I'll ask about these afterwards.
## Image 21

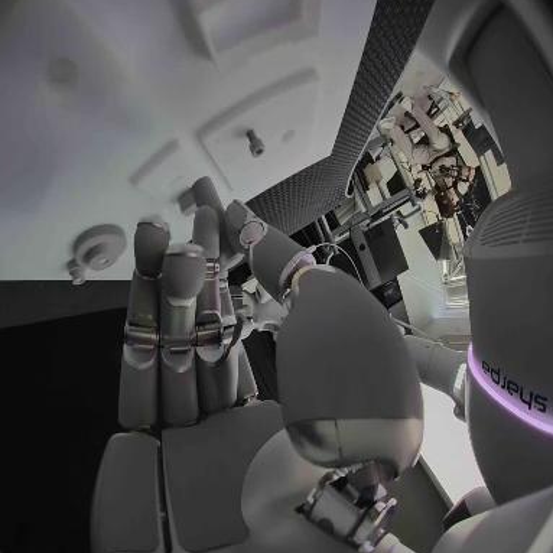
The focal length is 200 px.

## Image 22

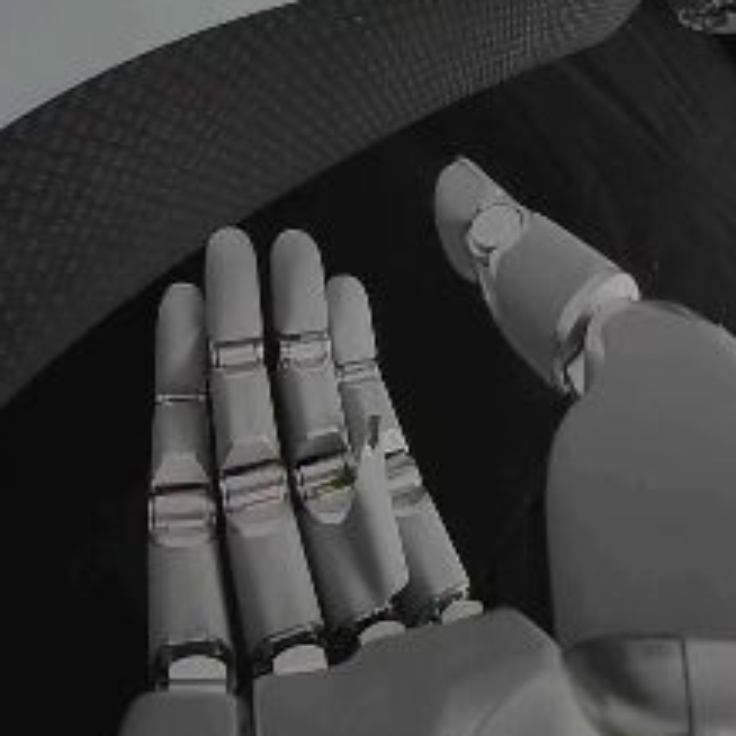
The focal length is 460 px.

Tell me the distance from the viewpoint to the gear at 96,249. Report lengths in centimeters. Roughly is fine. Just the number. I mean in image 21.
14
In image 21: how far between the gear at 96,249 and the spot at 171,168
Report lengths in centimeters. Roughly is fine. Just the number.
11
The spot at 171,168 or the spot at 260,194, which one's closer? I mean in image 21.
spot at 171,168
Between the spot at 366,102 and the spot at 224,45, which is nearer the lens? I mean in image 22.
spot at 224,45
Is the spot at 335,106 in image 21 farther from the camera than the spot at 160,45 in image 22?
yes
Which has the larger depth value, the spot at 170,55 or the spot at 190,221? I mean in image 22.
spot at 190,221
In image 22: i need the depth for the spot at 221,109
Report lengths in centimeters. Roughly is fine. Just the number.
21
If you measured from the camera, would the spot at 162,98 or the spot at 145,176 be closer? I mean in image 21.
spot at 162,98
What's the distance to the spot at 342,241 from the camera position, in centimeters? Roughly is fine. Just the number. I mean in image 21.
124
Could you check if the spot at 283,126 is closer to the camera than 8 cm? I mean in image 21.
no
